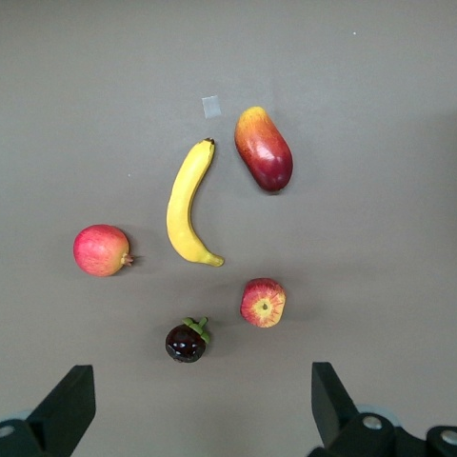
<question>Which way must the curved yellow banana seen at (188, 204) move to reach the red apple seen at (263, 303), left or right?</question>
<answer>Right</answer>
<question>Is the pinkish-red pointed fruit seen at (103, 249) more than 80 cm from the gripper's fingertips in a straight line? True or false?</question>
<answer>False</answer>
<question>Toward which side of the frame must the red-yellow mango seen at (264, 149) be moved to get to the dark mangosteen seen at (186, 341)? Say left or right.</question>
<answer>Left</answer>
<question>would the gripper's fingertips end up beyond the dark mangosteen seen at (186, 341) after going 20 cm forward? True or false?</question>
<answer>False</answer>
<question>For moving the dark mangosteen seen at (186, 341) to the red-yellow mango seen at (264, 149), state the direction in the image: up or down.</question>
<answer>Up</answer>
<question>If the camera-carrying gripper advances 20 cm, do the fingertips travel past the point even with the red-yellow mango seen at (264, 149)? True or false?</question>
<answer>False</answer>
